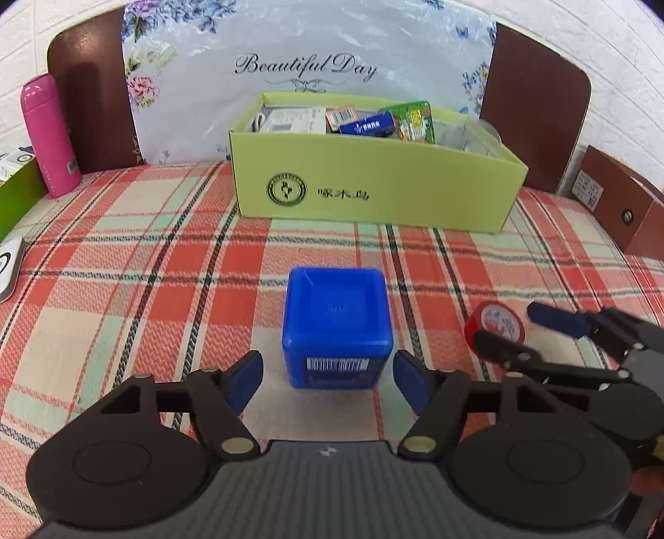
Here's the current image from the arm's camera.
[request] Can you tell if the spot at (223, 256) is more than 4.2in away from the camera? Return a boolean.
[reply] True
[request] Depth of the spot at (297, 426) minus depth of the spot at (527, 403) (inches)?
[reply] ~3.5in
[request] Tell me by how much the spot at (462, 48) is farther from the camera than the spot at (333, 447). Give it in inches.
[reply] ~8.8in
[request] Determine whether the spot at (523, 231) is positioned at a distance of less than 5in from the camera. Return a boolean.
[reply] False
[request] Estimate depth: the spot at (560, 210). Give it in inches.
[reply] ~14.6in
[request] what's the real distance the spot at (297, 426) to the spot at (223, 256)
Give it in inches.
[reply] ~6.0in
